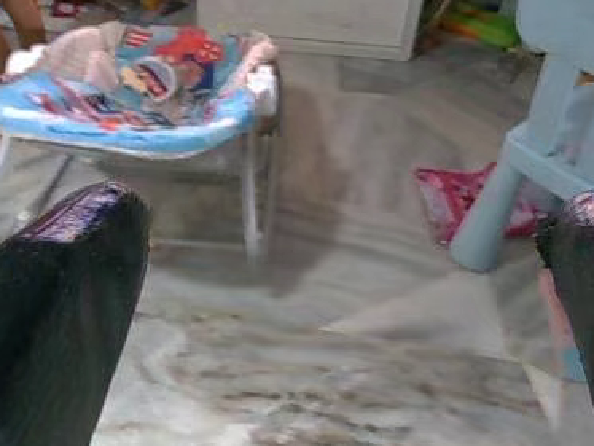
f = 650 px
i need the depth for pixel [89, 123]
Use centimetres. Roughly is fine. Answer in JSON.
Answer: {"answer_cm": 87}
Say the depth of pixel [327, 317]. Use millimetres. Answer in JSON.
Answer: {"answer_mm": 1068}
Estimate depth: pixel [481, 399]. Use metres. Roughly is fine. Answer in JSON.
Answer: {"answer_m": 0.98}
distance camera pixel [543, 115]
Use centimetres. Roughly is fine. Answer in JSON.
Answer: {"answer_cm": 93}
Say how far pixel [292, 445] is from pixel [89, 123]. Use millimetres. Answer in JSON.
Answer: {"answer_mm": 520}
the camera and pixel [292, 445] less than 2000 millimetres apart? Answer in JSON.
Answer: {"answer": true}
